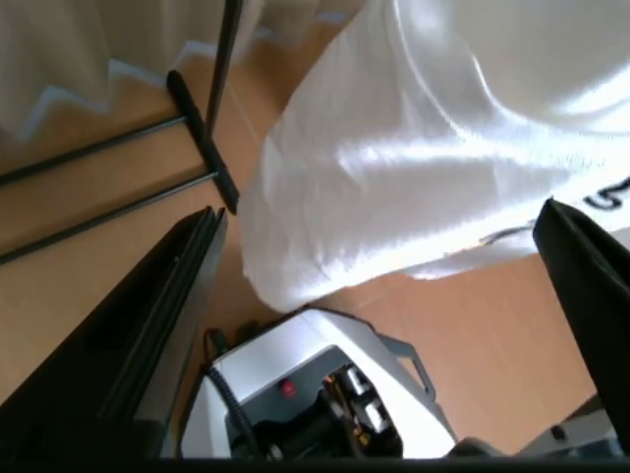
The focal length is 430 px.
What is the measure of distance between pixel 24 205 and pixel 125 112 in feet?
1.05

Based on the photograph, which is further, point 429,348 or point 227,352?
point 429,348

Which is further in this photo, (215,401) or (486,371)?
(486,371)

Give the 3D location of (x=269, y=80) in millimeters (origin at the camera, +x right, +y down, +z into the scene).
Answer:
(-128, -447, 1239)

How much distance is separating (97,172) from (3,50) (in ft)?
1.05

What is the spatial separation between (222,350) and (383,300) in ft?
1.62

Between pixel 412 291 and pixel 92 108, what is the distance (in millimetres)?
996

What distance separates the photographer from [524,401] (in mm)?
1346

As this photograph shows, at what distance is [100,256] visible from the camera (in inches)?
41.02

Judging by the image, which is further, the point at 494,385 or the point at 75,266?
the point at 494,385

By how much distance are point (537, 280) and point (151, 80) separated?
1.35m

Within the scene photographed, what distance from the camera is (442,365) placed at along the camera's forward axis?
50.66 inches

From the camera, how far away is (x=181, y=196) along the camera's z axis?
1116mm

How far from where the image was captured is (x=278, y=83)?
124.6 centimetres

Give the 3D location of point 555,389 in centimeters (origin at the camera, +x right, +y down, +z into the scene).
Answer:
(81.9, 52.1, 138.4)

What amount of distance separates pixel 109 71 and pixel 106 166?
23.8cm

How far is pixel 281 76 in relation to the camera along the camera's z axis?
125.1 cm

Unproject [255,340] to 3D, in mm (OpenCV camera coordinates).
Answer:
(-127, 225, 930)

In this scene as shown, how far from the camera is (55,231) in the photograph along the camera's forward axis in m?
1.02

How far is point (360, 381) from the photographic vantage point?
3.264 feet

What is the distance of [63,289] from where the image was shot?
3.313 feet
